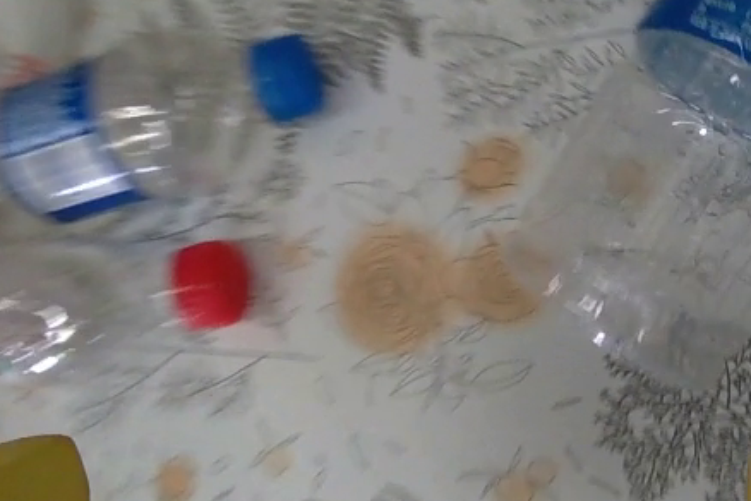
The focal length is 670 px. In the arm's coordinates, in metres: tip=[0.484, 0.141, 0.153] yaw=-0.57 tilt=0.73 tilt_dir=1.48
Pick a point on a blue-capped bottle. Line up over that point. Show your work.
Blue-capped bottle: at (115, 136)
Going straight down, the gripper lands at: (572, 393)
Offset right in the picture ≈ -0.140 m
Offset up in the picture ≈ 0.089 m
Picture right, in the arm's axes = (cos(yaw), sin(yaw)) = (cos(-0.57), sin(-0.57)) = (0.842, -0.540)
Picture up, in the arm's axes = (-sin(yaw), cos(yaw)) = (0.540, 0.842)
Move = offset right × picture right + offset up × picture up = -0.140 × (0.842, -0.540) + 0.089 × (0.540, 0.842) = (-0.070, 0.151) m
Target = tip + move = (0.484, 0.141) + (-0.070, 0.151) = (0.414, 0.292) m
Distance to move = √((-0.070)² + 0.151²) = 0.166 m
Lined up to begin with (within 0.02 m)? 0.166 ≥ 0.02, so no
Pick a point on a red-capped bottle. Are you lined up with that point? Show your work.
Red-capped bottle: at (79, 304)
Going straight down, the gripper lands at: (572, 393)
Offset right in the picture ≈ -0.182 m
Offset up in the picture ≈ 0.033 m
Picture right, in the arm's axes = (cos(yaw), sin(yaw)) = (cos(-0.57), sin(-0.57)) = (0.842, -0.540)
Picture up, in the arm's axes = (-sin(yaw), cos(yaw)) = (0.540, 0.842)
Move = offset right × picture right + offset up × picture up = -0.182 × (0.842, -0.540) + 0.033 × (0.540, 0.842) = (-0.135, 0.126) m
Target = tip + move = (0.484, 0.141) + (-0.135, 0.126) = (0.349, 0.267) m
Distance to move = √((-0.135)² + 0.126²) = 0.185 m
Lined up (within 0.02 m)? 0.185 ≥ 0.02, so no
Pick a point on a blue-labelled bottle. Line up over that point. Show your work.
Blue-labelled bottle: at (748, 74)
Going straight down, the gripper lands at: (572, 393)
Offset right in the picture ≈ 0.055 m
Offset up in the picture ≈ 0.074 m
Picture right, in the arm's axes = (cos(yaw), sin(yaw)) = (cos(-0.57), sin(-0.57)) = (0.842, -0.540)
Picture up, in the arm's axes = (-sin(yaw), cos(yaw)) = (0.540, 0.842)
Move = offset right × picture right + offset up × picture up = 0.055 × (0.842, -0.540) + 0.074 × (0.540, 0.842) = (0.086, 0.033) m
Target = tip + move = (0.484, 0.141) + (0.086, 0.033) = (0.570, 0.174) m
Distance to move = √(0.086² + 0.033²) = 0.092 m
Lined up to begin with (within 0.02 m)? 0.092 ≥ 0.02, so no
